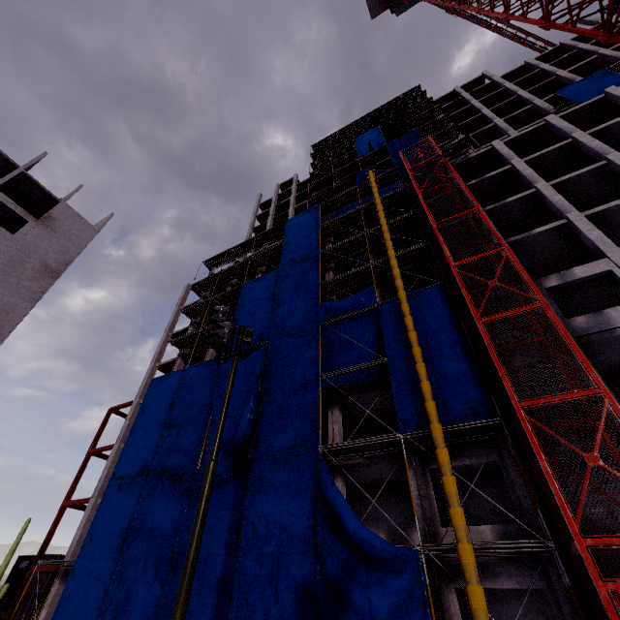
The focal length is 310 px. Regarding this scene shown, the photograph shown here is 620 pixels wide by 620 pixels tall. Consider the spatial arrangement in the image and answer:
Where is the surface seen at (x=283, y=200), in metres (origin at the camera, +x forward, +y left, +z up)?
(56.31, 4.84, 19.97)

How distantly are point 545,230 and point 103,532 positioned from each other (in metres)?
32.4

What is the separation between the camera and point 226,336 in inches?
491

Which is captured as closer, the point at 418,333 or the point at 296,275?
the point at 418,333

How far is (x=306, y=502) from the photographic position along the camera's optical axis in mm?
13805

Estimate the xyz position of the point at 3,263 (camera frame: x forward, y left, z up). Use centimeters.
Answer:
(2609, 2581, 387)

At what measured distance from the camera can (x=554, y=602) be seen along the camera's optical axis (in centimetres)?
998

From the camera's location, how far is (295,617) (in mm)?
11422

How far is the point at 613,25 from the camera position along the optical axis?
12.3 m

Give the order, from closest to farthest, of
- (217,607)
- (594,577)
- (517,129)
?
(594,577)
(217,607)
(517,129)

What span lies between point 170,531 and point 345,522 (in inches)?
404

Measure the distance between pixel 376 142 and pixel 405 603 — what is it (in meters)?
47.4

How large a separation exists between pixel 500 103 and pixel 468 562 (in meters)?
51.9

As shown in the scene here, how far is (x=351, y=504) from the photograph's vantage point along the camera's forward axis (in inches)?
723

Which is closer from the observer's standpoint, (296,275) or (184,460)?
(184,460)

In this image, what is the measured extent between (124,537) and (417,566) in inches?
638

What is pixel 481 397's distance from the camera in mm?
12977

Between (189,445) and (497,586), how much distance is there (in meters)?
16.6

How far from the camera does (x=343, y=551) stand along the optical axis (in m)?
11.9

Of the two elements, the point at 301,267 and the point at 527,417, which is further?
the point at 301,267

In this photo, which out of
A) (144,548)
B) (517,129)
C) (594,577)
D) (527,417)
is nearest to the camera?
(594,577)

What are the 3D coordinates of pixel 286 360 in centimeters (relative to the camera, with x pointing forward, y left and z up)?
(1989, 152, -326)

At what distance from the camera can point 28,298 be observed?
88.3 ft
